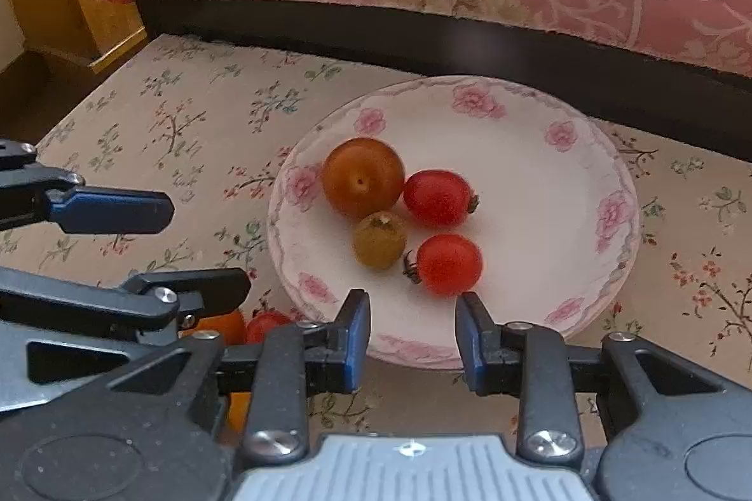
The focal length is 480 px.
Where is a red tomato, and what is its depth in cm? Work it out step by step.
Location: (440, 197)
Edges: (419, 172), (459, 223)
Span in the image = sqrt((459 - 419)^2 + (223 - 172)^2) = 65 px
Real span ≈ 3.2 cm
Depth = focal length * real span / span in the image = 480 * 3.2 / 65 = 23.6 cm
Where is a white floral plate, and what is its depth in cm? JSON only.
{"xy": [553, 226], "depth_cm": 23.4}
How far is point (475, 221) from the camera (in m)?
0.24
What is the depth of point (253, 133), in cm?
31.6
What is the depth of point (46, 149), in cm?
32.3
